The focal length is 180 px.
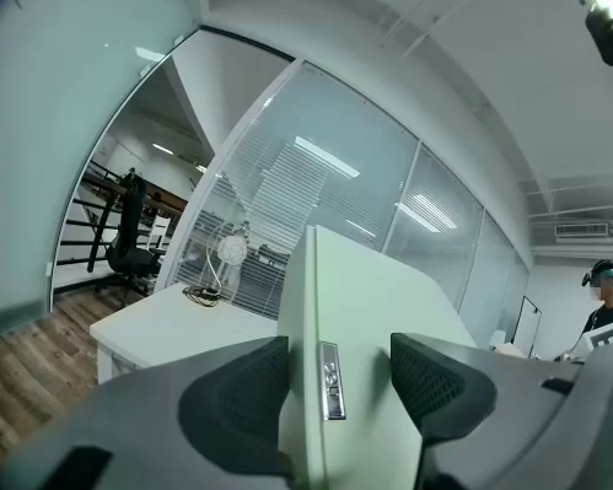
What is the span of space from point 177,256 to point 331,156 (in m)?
0.965

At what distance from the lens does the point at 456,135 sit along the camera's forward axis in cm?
126.9

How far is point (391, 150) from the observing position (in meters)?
1.106

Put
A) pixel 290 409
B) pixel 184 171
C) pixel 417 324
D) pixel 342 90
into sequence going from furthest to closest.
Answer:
pixel 184 171 > pixel 342 90 > pixel 417 324 > pixel 290 409

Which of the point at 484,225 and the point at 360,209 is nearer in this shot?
the point at 360,209

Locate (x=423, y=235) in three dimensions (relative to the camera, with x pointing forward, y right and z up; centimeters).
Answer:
(115.0, 82.3, 7.4)

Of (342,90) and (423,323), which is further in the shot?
(342,90)

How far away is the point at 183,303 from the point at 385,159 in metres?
1.342

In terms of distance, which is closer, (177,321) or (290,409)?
(290,409)

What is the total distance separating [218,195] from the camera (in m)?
0.893

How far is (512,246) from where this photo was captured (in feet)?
4.939

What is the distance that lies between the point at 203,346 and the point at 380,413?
1.810 feet

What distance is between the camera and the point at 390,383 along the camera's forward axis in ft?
0.259

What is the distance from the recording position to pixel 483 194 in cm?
133.9

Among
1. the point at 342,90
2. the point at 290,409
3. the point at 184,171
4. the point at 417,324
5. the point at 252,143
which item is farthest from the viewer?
the point at 184,171

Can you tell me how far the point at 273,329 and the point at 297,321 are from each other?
0.800m

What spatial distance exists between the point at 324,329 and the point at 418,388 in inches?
2.03

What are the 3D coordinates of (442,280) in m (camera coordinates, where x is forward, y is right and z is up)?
(1.195, 1.059, -0.284)

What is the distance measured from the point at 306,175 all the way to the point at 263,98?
53.2 centimetres

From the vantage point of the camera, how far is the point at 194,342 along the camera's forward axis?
1.529 ft

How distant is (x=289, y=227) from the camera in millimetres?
971

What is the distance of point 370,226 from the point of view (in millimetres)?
1064

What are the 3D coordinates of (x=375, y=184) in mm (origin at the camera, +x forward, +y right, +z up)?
(1076, 422, 383)
